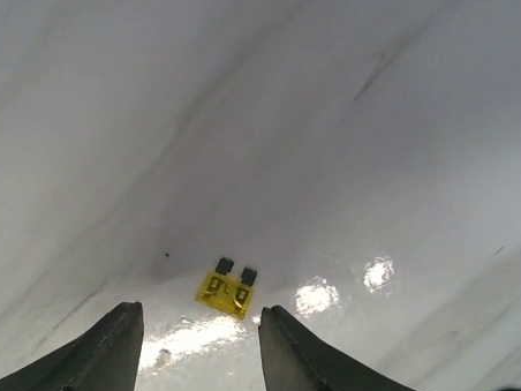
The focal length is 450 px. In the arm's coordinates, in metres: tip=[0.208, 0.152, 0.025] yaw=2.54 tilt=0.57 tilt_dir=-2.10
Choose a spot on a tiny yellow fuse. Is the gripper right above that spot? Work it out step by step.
Tiny yellow fuse: pixel (225, 292)
Where the gripper would land: (196, 296)
Error right in the image ≈ 0.011 m
Error up in the image ≈ 0.002 m
Image right, in the arm's axes = (cos(yaw), sin(yaw)) = (cos(2.54), sin(2.54)) = (-0.824, 0.566)
Image up, in the arm's axes = (-sin(yaw), cos(yaw)) = (-0.566, -0.824)
Move = error right × image right + error up × image up = 0.011 × (-0.824, 0.566) + 0.002 × (-0.566, -0.824) = (-0.010, 0.005) m
Target = tip + move = (0.208, 0.152) + (-0.010, 0.005) = (0.198, 0.157) m
Length of the move = √((-0.010)² + 0.005²) = 0.011 m
Lined up (within 0.02 m)? 0.011 < 0.02, so yes
